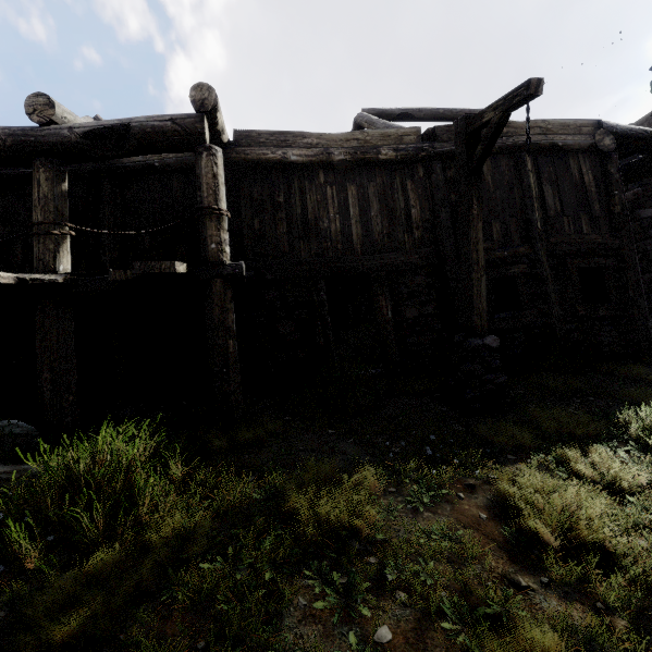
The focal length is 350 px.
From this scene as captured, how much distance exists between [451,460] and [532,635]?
2163mm

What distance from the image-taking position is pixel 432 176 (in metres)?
8.06

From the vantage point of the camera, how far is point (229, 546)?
2991 mm

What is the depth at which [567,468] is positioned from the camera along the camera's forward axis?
4.10m

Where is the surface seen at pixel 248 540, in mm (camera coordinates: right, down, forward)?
(-659, 1828, 3010)

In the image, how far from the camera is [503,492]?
351 cm

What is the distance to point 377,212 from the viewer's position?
7932 mm

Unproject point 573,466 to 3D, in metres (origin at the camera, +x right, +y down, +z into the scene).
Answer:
(2.82, 1.59, 4.00)

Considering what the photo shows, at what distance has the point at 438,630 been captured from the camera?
229cm

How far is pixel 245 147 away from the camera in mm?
7452

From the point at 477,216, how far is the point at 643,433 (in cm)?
385

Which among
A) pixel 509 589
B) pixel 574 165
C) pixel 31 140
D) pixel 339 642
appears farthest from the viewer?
pixel 574 165

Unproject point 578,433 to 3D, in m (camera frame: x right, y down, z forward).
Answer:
(3.47, 1.47, 4.81)

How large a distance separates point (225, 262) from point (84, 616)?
403 cm

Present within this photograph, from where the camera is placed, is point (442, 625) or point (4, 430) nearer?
point (442, 625)

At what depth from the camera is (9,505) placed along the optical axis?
3252 millimetres

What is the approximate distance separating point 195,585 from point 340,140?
816cm

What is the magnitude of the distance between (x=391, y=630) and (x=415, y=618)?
0.64ft

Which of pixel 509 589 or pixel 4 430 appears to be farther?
pixel 4 430

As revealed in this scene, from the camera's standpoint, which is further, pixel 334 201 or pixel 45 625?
pixel 334 201

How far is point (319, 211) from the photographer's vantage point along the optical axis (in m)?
7.75

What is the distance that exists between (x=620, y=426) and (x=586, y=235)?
5.56 meters

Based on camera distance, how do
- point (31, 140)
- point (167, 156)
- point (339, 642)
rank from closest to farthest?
1. point (339, 642)
2. point (31, 140)
3. point (167, 156)
